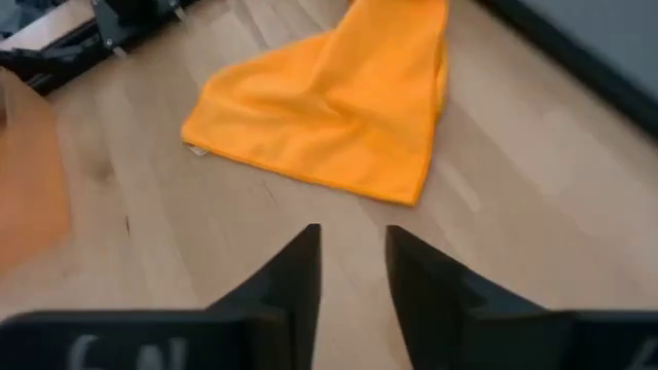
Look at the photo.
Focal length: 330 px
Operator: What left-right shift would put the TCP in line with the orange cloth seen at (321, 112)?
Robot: 2 centimetres to the left
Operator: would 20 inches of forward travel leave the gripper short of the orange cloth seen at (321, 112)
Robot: no
